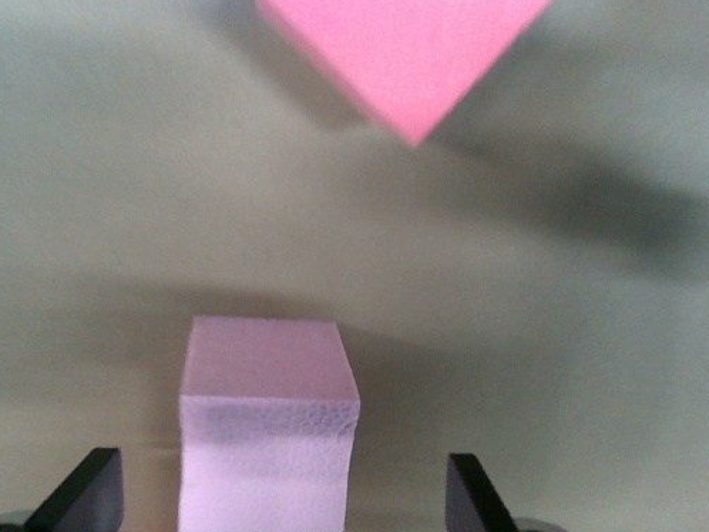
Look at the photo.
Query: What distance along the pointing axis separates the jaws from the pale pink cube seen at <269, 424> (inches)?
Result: 0.6 in.
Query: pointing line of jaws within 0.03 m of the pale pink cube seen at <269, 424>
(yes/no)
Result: Yes.
